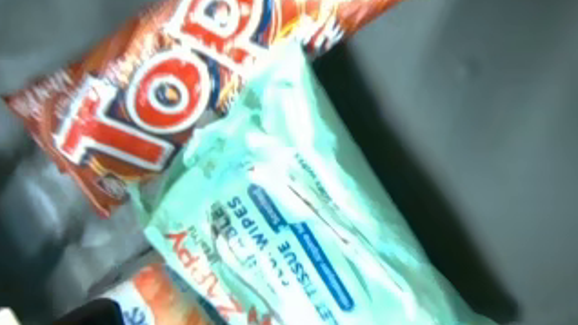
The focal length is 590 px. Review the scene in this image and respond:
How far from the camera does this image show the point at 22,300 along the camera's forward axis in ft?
0.783

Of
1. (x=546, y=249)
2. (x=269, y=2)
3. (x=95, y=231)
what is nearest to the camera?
(x=269, y=2)

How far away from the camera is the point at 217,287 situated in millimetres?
192

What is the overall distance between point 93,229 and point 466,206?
0.453 ft

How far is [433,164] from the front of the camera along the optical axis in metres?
0.199

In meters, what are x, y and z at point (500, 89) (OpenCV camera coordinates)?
(0.070, -0.024, 0.187)

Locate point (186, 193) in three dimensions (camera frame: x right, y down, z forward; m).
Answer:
(-0.031, 0.009, 0.194)

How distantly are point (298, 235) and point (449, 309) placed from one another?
0.173 feet

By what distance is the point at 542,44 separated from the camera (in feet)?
0.587

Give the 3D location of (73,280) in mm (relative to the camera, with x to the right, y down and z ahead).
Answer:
(-79, 44, 245)

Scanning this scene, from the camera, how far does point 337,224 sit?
181 millimetres

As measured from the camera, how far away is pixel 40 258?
24.1 cm

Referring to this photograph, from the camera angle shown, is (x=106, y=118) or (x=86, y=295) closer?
(x=106, y=118)

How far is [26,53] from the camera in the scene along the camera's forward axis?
0.220m

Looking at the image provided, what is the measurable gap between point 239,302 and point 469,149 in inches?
3.53

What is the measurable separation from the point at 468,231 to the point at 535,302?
3.7 centimetres

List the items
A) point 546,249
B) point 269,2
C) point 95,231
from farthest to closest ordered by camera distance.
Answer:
point 95,231 > point 546,249 > point 269,2

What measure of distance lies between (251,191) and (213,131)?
0.079ft

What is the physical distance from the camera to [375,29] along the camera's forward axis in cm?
19.0

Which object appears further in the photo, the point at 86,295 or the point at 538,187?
the point at 86,295

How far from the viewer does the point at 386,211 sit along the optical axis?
0.183m

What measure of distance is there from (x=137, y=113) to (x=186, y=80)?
0.066ft

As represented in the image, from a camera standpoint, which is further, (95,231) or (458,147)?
(95,231)
